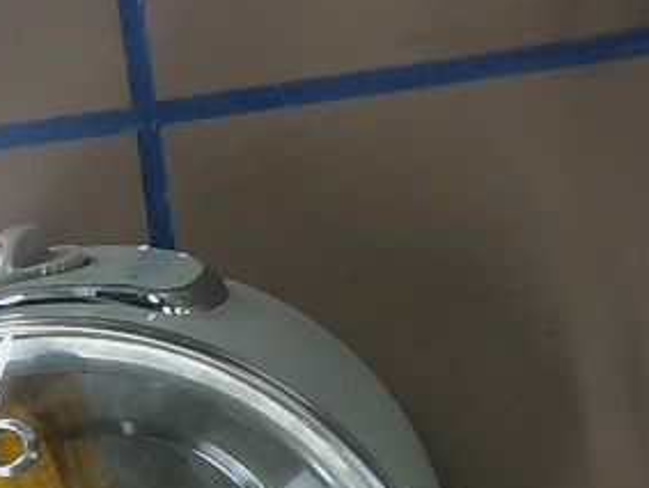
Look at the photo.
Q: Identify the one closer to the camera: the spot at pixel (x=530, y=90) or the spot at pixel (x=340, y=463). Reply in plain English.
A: Closer: the spot at pixel (x=340, y=463)
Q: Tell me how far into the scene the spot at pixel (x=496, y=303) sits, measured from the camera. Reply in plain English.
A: Approximately 423 mm.
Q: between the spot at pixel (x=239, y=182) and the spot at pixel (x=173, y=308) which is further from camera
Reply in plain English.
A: The spot at pixel (x=239, y=182) is deeper.
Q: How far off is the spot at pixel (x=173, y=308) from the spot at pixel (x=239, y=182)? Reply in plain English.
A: Around 119 mm, point to point.
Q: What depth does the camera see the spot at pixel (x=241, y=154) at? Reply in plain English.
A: 418 mm, roughly.
